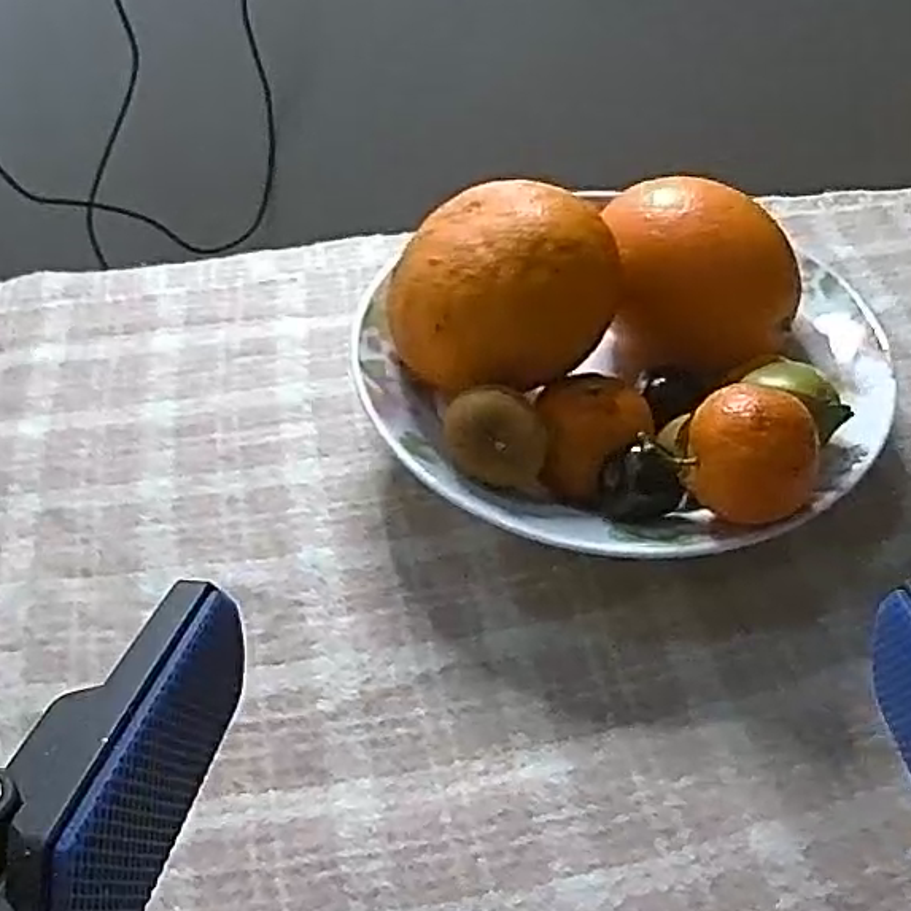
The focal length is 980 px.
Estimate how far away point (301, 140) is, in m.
0.675
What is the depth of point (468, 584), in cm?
27.7
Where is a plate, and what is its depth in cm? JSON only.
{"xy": [837, 333], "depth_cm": 33.4}
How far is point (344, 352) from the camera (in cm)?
35.4
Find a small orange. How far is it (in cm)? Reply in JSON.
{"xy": [757, 455], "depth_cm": 24.2}
